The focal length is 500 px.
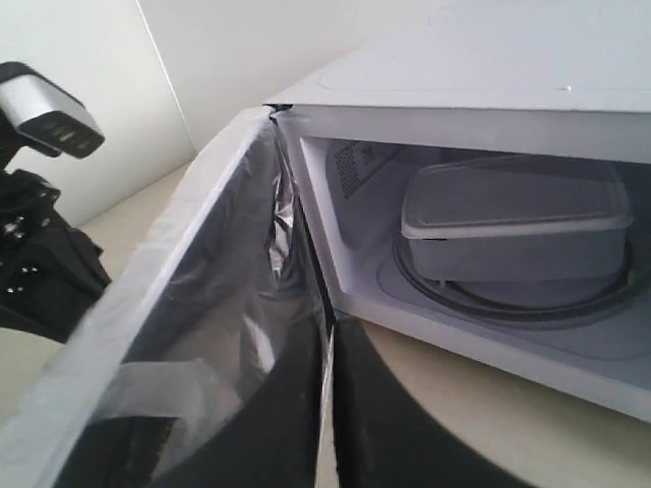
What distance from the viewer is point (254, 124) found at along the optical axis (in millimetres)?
410

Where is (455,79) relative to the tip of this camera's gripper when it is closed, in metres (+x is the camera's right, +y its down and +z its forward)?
(0.096, -0.140, 0.255)

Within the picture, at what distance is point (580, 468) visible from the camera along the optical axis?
0.368 metres

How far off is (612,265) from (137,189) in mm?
839

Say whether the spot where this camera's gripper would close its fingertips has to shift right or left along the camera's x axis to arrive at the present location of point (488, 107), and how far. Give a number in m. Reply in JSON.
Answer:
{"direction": "right", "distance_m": 0.100}

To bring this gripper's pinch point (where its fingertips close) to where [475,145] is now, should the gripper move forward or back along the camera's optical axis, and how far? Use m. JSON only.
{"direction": "forward", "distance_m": 0.209}

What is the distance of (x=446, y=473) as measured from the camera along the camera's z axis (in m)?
0.061

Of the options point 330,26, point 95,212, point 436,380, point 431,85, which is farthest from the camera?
point 95,212

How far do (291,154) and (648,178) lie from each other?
368mm

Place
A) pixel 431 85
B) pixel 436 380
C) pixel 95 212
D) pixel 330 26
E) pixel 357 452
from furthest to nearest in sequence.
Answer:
pixel 95 212 > pixel 330 26 > pixel 436 380 > pixel 431 85 > pixel 357 452

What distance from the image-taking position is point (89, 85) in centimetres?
87.9

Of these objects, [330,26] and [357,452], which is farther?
[330,26]

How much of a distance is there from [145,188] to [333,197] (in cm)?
63.2

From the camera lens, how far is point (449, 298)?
461 mm

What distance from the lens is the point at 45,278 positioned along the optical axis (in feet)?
1.062

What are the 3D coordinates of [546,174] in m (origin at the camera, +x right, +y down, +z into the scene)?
(0.213, -0.046, 0.482)

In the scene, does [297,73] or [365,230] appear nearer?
[365,230]

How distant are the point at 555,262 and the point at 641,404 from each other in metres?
0.122

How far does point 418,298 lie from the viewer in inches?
18.86

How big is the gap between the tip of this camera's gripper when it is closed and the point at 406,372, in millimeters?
380

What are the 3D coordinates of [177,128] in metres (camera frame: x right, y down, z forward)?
(-0.297, -0.191, 1.026)

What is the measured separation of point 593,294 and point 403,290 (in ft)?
0.539

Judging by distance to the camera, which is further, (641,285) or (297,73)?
(297,73)

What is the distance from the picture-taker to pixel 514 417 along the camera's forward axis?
1.358 feet

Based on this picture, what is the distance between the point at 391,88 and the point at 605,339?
0.257 metres

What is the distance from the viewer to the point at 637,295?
0.427 meters

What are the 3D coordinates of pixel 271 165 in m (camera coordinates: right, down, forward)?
(-0.044, -0.048, 0.422)
